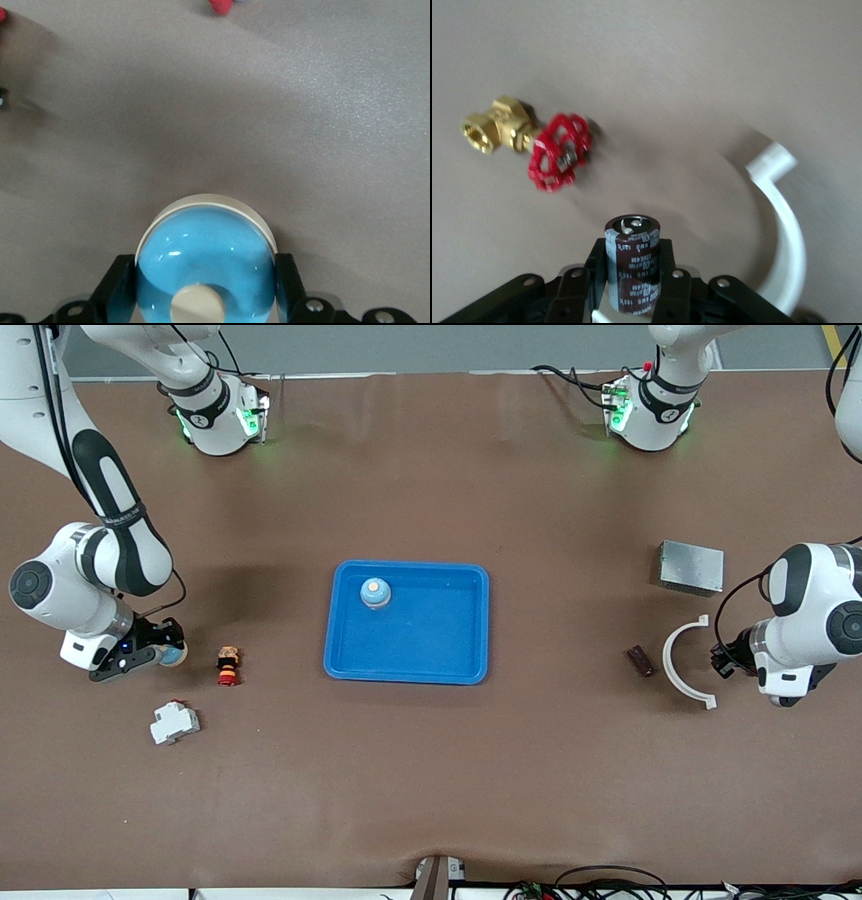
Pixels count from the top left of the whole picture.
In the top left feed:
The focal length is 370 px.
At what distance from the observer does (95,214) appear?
0.575 feet

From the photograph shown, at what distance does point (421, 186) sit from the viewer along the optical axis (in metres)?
0.160

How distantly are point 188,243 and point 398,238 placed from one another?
9.5 centimetres

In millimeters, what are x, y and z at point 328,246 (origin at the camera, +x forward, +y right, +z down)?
(168, 52, 38)

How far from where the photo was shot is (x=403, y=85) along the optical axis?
0.153m

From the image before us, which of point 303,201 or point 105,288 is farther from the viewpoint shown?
point 303,201

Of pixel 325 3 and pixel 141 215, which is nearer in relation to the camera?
pixel 325 3

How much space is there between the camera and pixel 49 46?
0.537ft

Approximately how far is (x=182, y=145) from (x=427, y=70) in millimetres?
111

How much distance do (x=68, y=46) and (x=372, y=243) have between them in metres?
0.162

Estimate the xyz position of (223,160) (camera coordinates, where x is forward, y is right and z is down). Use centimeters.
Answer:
(16.6, 0.4, -0.1)

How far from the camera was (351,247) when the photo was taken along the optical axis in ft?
0.549

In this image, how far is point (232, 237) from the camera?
14.4 centimetres

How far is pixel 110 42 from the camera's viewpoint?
0.529 ft

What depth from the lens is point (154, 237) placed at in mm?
151

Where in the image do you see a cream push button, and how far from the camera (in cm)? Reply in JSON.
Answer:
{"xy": [206, 288], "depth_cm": 13.4}

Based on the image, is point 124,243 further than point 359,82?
Yes

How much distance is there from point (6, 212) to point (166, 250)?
0.088 meters
